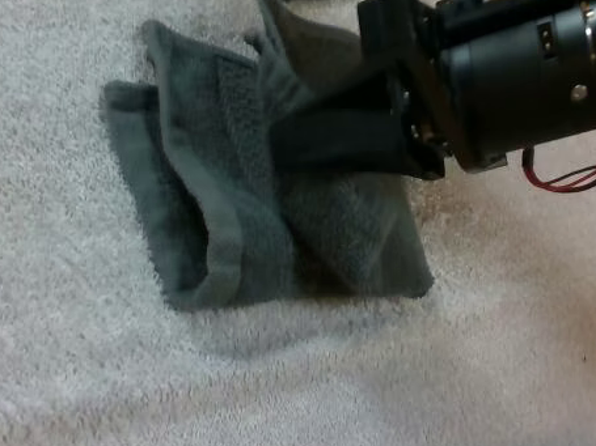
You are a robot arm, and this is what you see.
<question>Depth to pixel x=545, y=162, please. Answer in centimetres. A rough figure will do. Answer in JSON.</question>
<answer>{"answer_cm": 59}</answer>
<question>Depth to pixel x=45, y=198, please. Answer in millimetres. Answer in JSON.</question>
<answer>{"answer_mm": 314}</answer>
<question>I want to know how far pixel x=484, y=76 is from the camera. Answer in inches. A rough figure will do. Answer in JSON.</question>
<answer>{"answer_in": 12}</answer>
